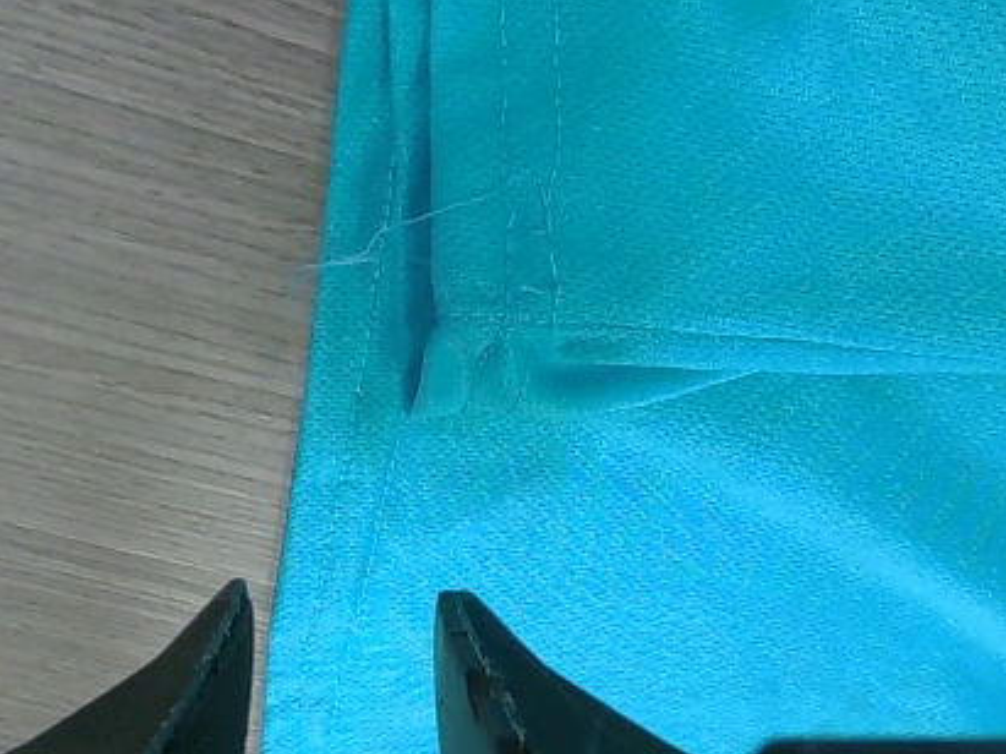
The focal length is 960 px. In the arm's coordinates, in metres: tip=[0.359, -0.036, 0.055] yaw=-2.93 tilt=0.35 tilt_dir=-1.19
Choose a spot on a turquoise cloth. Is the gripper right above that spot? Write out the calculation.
Turquoise cloth: at (730, 351)
Going straight down, the gripper lands at: (365, 471)
Error right in the picture ≈ 0.063 m
Error up in the picture ≈ 0.028 m
Picture right, in the arm's axes = (cos(yaw), sin(yaw)) = (cos(-2.93), sin(-2.93)) = (-0.978, -0.210)
Picture up, in the arm's axes = (-sin(yaw), cos(yaw)) = (0.210, -0.978)
Move = error right · picture right + error up · picture up = 0.063 · (-0.978, -0.210) + 0.028 · (0.210, -0.978) = (-0.056, -0.041) m
Goal = tip + move = (0.359, -0.036) + (-0.056, -0.041) = (0.303, -0.077) m
Distance to move = √((-0.056)² + (-0.041)²) = 0.069 m
Lined up (within 0.02 m)? 0.069 ≥ 0.02, so no
